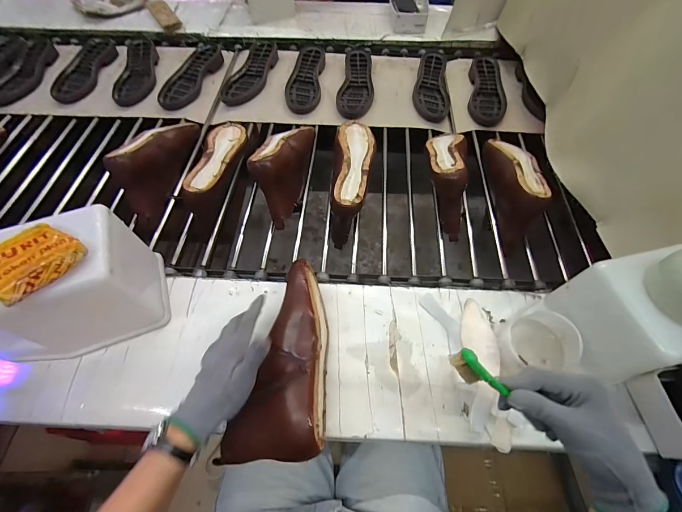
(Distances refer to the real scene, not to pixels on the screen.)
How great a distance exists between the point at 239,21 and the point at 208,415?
121.9 centimetres

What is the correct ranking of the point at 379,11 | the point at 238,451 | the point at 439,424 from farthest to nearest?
1. the point at 379,11
2. the point at 439,424
3. the point at 238,451

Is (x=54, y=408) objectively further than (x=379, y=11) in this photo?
No

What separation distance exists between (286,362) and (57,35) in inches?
54.90

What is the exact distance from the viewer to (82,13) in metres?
1.099

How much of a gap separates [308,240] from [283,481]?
0.524 meters

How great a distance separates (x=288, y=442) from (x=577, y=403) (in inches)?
12.44

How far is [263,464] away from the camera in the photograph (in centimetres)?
49.9

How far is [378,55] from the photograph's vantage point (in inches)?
40.85

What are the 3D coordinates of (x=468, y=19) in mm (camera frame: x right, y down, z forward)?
(420, -782, 1053)

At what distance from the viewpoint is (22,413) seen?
0.458 metres

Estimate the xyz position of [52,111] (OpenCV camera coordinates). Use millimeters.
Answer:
(-781, -392, 862)

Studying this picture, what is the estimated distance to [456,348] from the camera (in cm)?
49.6

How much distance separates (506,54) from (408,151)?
530 mm

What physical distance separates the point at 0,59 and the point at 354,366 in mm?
1411

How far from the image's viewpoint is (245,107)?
905 millimetres

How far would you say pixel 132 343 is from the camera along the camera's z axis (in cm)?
50.4

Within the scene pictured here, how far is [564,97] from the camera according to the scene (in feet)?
2.213

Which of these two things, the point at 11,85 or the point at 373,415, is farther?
the point at 11,85

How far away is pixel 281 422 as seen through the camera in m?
0.402

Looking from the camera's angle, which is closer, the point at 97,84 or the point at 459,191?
the point at 459,191

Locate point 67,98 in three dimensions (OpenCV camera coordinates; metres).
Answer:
(-0.762, -0.439, 0.887)

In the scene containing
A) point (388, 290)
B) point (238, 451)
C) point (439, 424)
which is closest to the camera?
point (238, 451)
